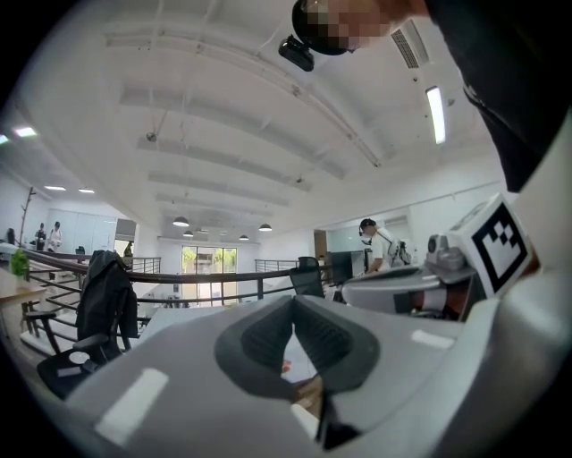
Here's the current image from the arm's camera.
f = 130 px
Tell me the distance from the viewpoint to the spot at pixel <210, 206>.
4.26m
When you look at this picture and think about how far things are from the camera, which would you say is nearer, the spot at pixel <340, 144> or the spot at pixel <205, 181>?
the spot at pixel <340, 144>
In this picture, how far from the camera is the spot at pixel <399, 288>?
0.09m
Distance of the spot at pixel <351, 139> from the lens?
2.20m
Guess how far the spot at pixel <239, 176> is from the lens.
3.38m
